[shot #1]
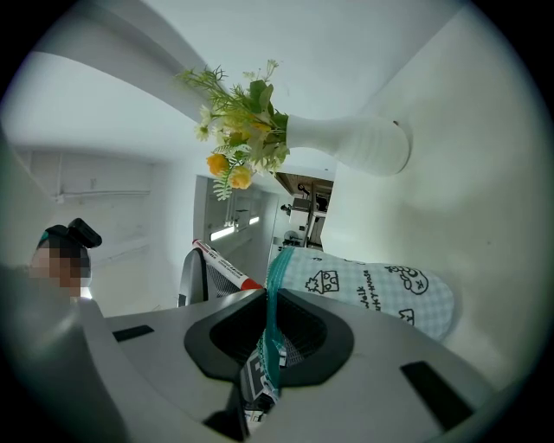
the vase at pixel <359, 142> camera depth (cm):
15
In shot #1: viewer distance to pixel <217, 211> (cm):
323
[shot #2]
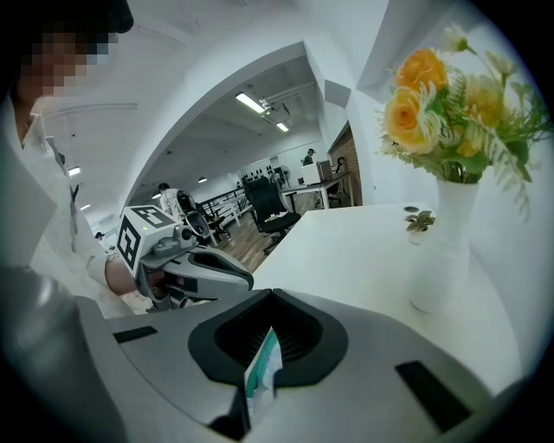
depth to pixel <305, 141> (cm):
389
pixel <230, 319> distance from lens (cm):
6
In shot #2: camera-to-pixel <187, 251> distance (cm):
16
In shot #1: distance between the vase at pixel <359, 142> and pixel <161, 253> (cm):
252
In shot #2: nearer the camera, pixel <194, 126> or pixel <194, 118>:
pixel <194, 118>
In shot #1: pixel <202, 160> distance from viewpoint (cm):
126
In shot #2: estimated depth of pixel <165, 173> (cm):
322
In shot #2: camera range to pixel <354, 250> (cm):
33
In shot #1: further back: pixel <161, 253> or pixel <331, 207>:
pixel <161, 253>
